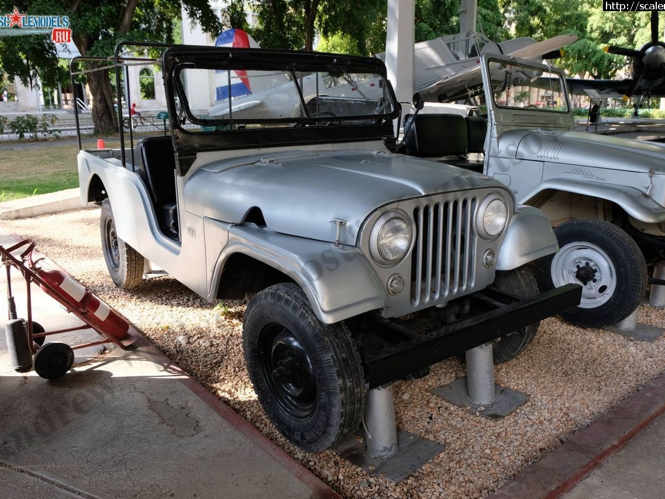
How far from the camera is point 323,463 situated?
2.52 metres

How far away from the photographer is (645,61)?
13837 mm

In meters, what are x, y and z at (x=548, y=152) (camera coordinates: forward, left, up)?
(4.28, -1.72, 0.77)

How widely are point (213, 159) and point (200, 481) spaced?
5.74 feet

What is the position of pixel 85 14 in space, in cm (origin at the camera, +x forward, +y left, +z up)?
(1599, 725, 690)

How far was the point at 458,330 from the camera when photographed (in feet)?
7.65

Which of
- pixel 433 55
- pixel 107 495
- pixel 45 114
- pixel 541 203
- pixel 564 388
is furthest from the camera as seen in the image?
pixel 45 114

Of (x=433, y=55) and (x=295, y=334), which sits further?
(x=433, y=55)

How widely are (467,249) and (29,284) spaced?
2.42 m

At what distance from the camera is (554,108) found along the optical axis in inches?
196

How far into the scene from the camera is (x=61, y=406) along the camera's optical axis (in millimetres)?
2899

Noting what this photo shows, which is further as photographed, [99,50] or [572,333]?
[99,50]

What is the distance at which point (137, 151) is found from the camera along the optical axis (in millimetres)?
3938

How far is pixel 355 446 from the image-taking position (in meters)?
2.65

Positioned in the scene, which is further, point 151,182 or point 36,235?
point 36,235

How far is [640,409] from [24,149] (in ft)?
58.7

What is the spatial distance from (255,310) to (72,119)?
2750cm

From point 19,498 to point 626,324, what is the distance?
3927 millimetres

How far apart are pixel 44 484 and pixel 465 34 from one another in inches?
613

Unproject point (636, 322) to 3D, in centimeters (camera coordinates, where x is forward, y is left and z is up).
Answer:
(403, -228, -54)

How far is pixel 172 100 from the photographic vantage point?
120 inches

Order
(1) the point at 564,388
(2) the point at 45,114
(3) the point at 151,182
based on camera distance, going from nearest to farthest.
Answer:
(1) the point at 564,388
(3) the point at 151,182
(2) the point at 45,114

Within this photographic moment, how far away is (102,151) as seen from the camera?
5.03 m
